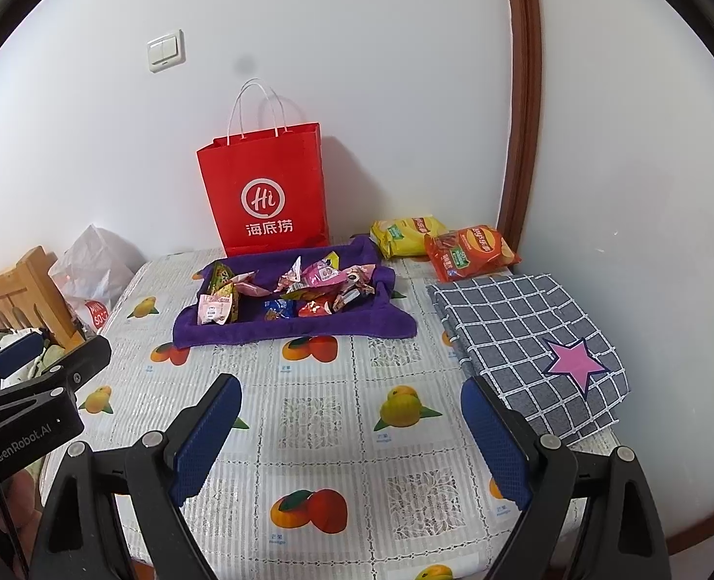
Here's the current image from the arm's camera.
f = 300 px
[request] Point to a red chip bag, then give the depth in centimeters. It may not be in the frame, in which case answer 'n/a'.
[reply] (470, 253), 55.5 centimeters
[request] Where in the image can you see the purple towel? It may not be in the frame, in which case answer 'n/a'.
[reply] (370, 325)
[request] Can you see the yellow chip bag? Yes or no?
[reply] yes
